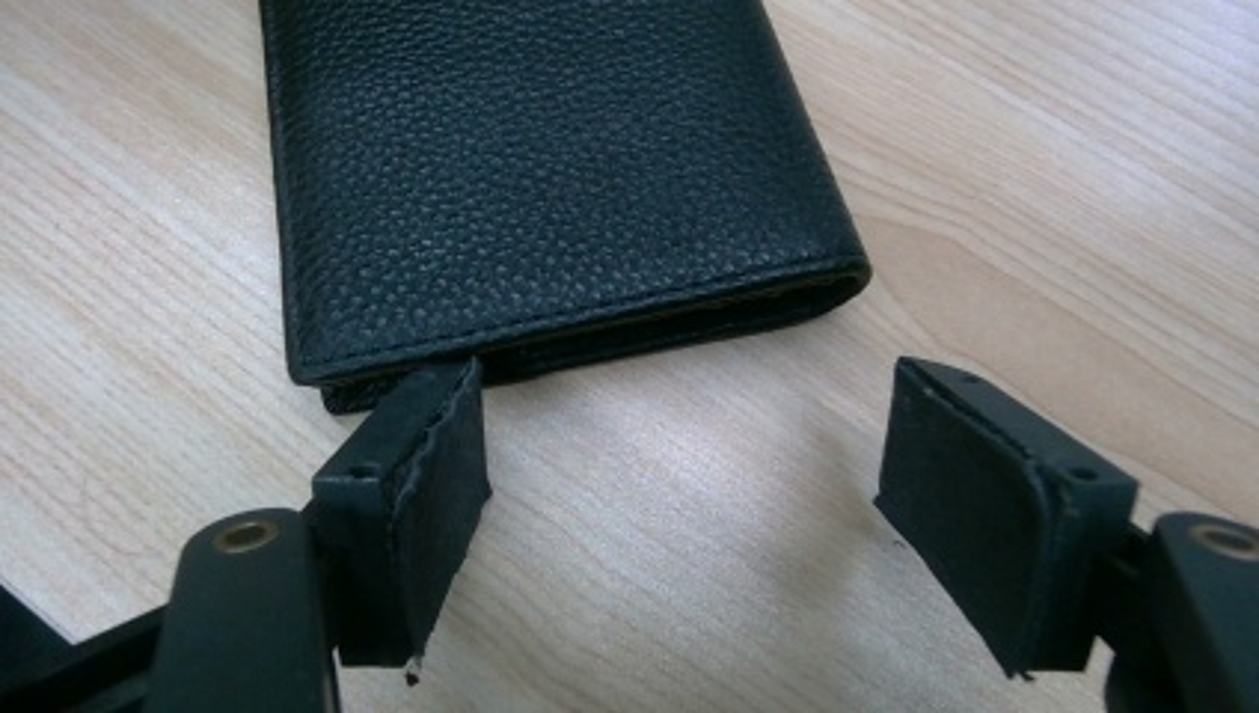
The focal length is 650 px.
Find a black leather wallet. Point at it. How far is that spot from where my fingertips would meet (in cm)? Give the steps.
Where the fingertips would meet: pixel (679, 393), depth ~ 11.2 cm
Black leather wallet: pixel (562, 203), depth ~ 10.6 cm
Ahead = object depth - fingertip depth = 10.6 - 11.2 = -0.6 cm
Right of the fingertips ~ -2.0 cm
Down from the fingertips ~ -3.1 cm
Total distance = sqrt(ahead**2 + right**2 + down**2) = sqrt((-0.6)**2 + (-2.0)**2 + (-3.1)**2) = 3.7 cm
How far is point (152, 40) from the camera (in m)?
0.128
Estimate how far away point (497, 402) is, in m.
0.111
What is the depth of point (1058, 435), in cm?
6.9
